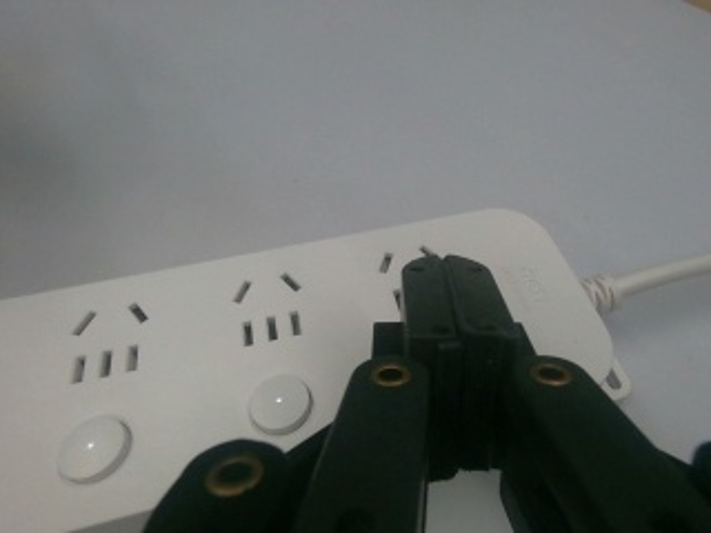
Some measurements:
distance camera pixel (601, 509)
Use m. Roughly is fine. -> 0.04 m.
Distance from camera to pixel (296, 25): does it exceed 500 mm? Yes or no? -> No.
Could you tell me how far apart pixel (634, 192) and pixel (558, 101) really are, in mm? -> 74 mm.
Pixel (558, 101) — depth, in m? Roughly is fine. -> 0.25 m.
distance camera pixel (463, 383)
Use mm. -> 72 mm.
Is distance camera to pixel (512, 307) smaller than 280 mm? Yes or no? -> Yes.
